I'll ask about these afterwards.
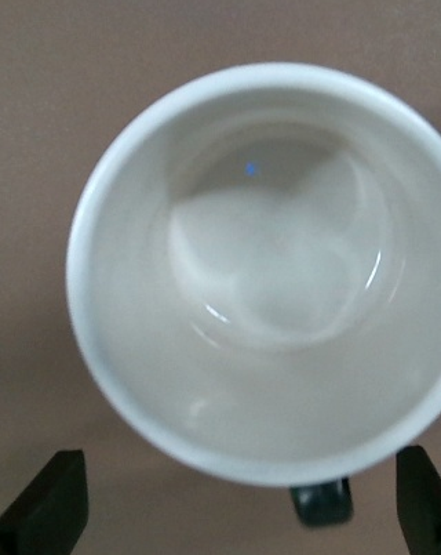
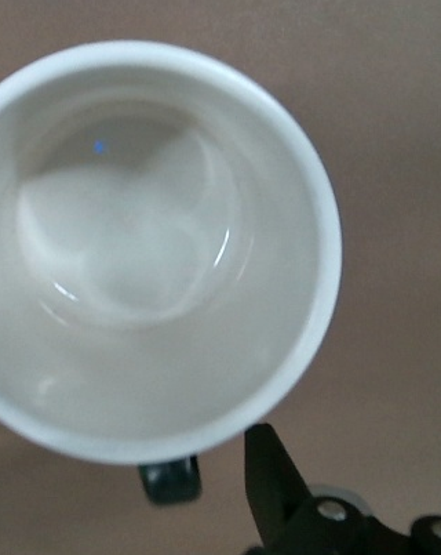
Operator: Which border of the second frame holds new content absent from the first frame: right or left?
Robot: right
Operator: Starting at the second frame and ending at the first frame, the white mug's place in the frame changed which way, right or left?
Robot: right
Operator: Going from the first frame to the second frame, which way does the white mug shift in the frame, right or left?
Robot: left
